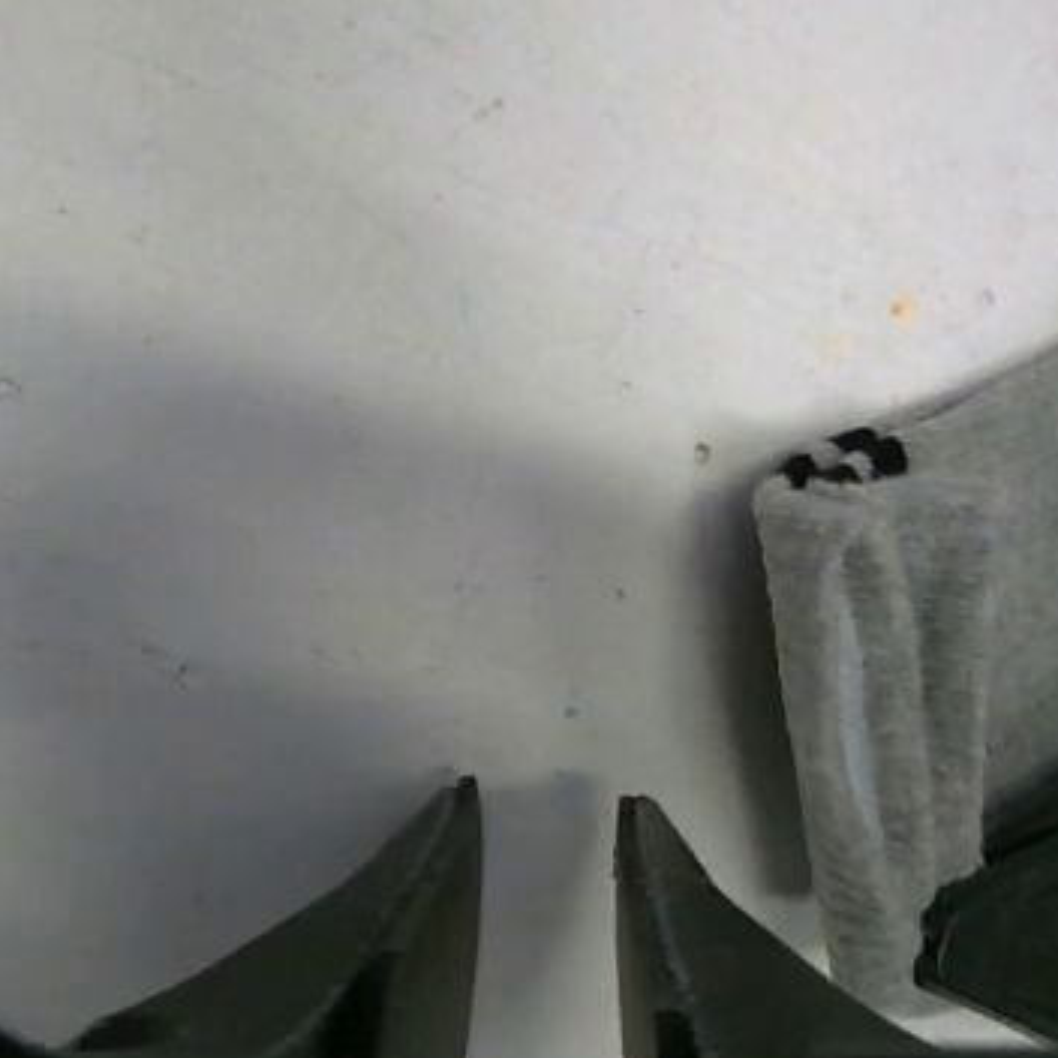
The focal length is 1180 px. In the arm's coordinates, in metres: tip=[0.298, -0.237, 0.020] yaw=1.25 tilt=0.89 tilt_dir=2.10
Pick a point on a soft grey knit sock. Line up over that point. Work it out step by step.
Soft grey knit sock: at (990, 566)
Spot straight below the gripper: (502, 795)
Gap right in the image ≈ 0.059 m
Gap up in the image ≈ 0.030 m
Image right, in the arm's axes = (cos(yaw), sin(yaw)) = (cos(1.25), sin(1.25)) = (0.315, 0.949)
Image up, in the arm's axes = (-sin(yaw), cos(yaw)) = (-0.949, 0.315)
Move = gap right · image right + gap up · image up = 0.059 · (0.315, 0.949) + 0.030 · (-0.949, 0.315) = (-0.010, 0.065) m
Goal = tip + move = (0.298, -0.237) + (-0.010, 0.065) = (0.288, -0.172) m
Distance to move = √((-0.010)² + 0.065²) = 0.066 m
Already lined up (within 0.02 m)? 0.066 ≥ 0.02, so no
